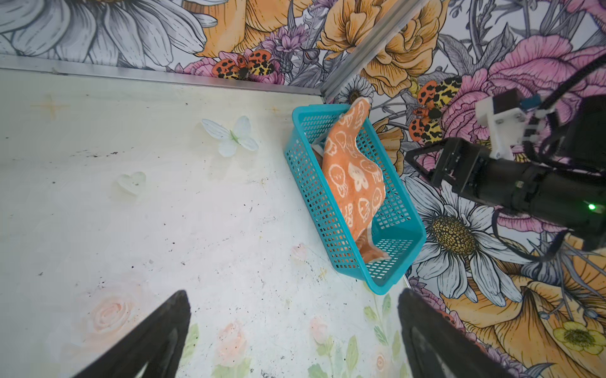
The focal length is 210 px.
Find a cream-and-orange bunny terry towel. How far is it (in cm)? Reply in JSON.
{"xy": [352, 174], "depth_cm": 45.9}
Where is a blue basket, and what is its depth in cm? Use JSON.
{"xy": [398, 230], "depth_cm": 53.5}
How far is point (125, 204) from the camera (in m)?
0.292
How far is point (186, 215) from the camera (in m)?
0.329
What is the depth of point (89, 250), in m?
0.256
